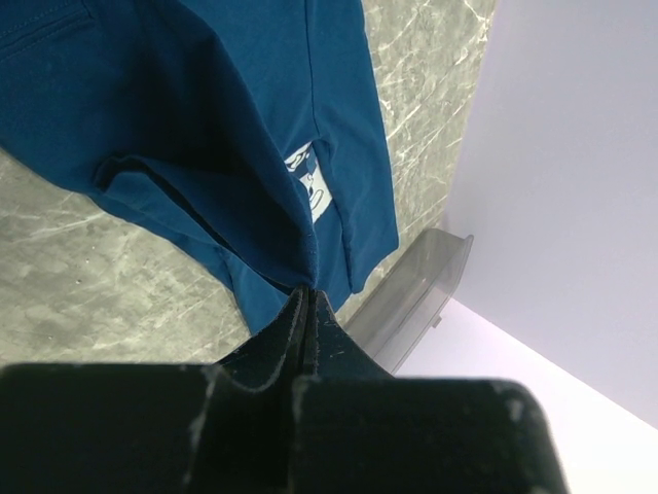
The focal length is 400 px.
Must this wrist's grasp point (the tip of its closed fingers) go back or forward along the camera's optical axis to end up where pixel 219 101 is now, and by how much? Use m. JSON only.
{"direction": "forward", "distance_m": 0.072}

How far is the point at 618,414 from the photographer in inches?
35.44

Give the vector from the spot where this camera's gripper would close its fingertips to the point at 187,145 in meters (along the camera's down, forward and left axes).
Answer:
(-0.079, 0.087, 0.076)

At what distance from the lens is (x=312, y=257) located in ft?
0.58

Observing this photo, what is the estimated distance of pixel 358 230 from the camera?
0.55 metres

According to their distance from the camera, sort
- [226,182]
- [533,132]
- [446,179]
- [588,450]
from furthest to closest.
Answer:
1. [588,450]
2. [446,179]
3. [533,132]
4. [226,182]

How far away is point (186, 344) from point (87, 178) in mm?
225

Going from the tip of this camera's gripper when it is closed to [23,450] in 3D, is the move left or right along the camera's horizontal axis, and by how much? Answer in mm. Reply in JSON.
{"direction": "left", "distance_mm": 17}

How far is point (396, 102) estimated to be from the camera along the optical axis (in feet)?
1.51

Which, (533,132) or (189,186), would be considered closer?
(189,186)

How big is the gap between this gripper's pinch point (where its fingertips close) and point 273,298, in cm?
31.9

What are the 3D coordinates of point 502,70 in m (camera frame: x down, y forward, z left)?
(-0.263, 0.587, -0.257)

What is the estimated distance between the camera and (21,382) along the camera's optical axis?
0.03 meters

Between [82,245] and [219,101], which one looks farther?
[82,245]

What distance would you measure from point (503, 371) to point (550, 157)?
571mm

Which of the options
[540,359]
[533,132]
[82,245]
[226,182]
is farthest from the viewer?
[540,359]

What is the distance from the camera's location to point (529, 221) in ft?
2.42

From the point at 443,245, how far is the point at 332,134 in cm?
48.2

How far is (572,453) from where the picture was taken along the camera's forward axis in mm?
865

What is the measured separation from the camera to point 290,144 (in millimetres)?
340

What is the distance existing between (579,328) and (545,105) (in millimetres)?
499

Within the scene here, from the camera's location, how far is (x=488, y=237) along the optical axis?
84.1 centimetres

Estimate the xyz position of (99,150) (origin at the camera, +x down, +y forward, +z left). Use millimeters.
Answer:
(-51, 208, 119)

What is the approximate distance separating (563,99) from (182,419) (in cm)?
65.9

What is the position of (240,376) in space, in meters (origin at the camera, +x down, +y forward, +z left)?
(0.022, 0.071, 0.015)

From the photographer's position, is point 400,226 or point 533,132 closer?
point 533,132

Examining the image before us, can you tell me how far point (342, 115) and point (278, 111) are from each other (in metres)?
0.09
